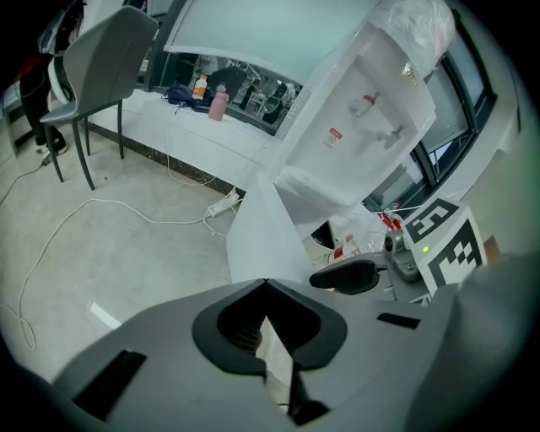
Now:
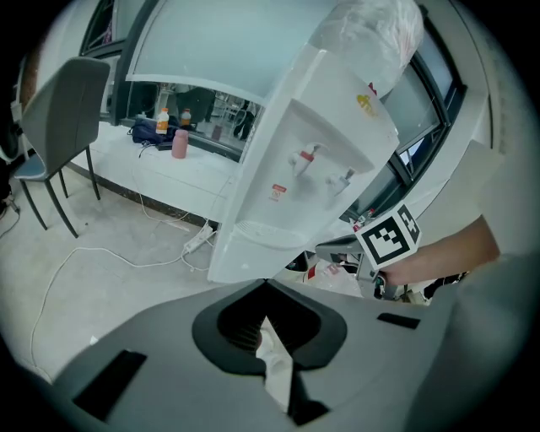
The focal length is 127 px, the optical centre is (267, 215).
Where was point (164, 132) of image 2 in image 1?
[201, 98]
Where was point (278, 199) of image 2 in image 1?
[332, 145]
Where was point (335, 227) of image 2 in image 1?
[362, 213]
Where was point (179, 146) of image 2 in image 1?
[218, 107]
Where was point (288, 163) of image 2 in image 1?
[348, 110]
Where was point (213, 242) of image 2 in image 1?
[237, 209]
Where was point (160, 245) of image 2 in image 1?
[182, 206]
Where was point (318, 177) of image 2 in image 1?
[370, 131]
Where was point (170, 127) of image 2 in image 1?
[206, 95]
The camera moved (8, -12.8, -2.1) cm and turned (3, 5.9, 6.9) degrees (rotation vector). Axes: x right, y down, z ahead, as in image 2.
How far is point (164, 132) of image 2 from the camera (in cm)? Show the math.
Same point in image 1: (201, 98)
Lens distortion: too large to triangulate
Estimated depth ≈ 57.2 cm
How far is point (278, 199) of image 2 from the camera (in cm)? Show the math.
Same point in image 1: (332, 145)
Lens distortion: too large to triangulate
Estimated depth ≈ 31.4 cm
